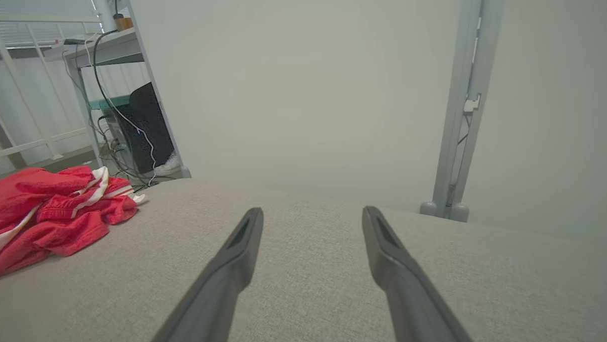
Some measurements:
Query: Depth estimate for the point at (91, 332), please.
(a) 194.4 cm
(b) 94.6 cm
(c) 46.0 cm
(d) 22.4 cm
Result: d
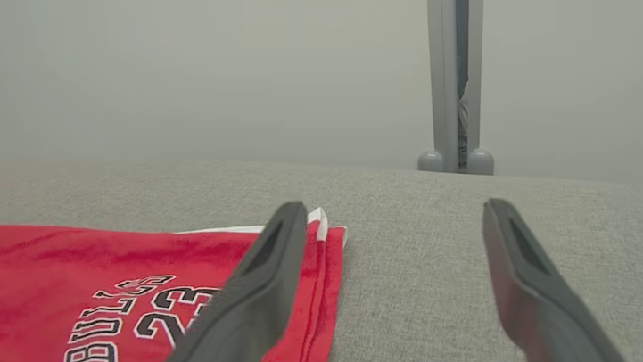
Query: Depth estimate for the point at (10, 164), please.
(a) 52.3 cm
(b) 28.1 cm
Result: a
